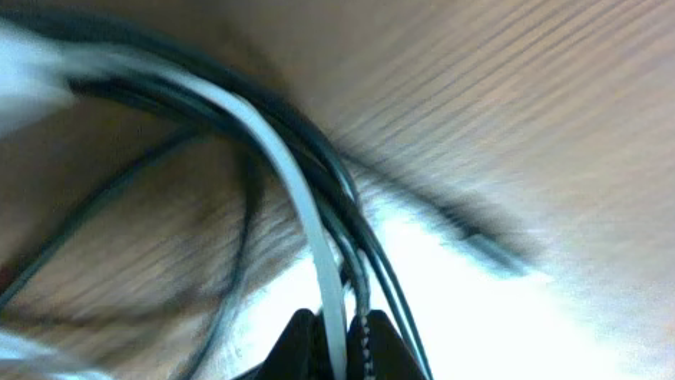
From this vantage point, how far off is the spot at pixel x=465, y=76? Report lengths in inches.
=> 5 inches
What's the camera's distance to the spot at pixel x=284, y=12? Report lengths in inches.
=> 5 inches
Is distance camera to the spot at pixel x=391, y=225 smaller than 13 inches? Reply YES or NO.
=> YES
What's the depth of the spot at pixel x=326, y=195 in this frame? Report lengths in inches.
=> 5 inches
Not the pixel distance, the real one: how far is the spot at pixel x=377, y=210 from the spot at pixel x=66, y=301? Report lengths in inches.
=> 4 inches
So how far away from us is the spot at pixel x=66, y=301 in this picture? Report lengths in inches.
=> 5 inches
